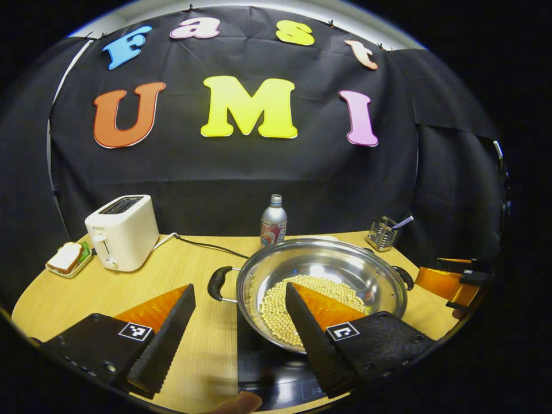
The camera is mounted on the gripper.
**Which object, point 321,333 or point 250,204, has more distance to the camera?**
Point 250,204 lies farther out.

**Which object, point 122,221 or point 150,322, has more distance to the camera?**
Point 122,221 lies farther out.

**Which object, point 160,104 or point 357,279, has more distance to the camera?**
Point 160,104 lies farther out.

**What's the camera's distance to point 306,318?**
It's 8.8 cm away.

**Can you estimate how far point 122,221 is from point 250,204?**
It's about 43.8 cm.

